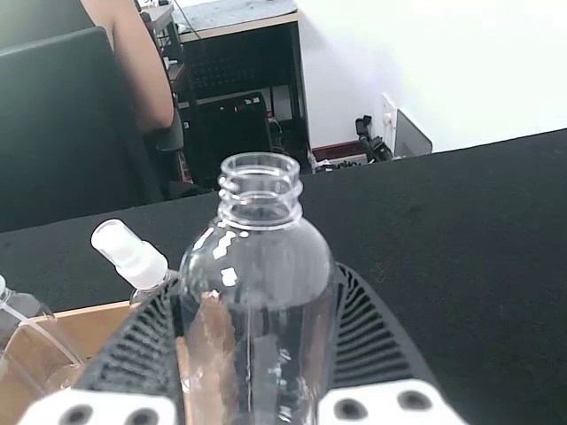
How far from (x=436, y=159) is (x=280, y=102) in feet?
4.155

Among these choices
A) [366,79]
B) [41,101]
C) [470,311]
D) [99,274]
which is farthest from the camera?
[366,79]

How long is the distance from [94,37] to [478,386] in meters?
0.601

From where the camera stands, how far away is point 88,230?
0.450m

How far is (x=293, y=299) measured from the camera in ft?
0.340

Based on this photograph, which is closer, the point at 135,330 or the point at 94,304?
the point at 135,330

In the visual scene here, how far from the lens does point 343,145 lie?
1.600 metres

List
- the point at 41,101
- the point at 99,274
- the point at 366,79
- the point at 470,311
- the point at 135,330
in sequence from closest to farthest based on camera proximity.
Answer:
the point at 135,330 < the point at 470,311 < the point at 99,274 < the point at 41,101 < the point at 366,79

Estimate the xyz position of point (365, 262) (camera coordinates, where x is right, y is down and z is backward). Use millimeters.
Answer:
(74, 44, -339)

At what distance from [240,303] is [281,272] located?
0.51 inches

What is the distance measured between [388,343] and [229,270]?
4.2 cm

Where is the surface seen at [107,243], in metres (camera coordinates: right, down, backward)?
(-0.077, 0.015, -0.183)

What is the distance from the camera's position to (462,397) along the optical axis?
0.243 meters

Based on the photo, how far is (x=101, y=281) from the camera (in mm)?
385

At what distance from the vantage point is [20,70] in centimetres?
56.3

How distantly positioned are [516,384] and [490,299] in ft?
0.206

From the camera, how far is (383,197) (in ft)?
1.307

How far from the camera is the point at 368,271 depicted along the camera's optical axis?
332 millimetres

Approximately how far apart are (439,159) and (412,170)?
1.27 inches

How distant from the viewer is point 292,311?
104 mm

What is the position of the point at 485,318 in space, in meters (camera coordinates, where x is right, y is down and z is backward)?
(0.144, 0.075, -0.280)

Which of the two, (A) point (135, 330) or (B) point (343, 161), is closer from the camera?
(A) point (135, 330)

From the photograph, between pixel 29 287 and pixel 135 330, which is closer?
pixel 135 330
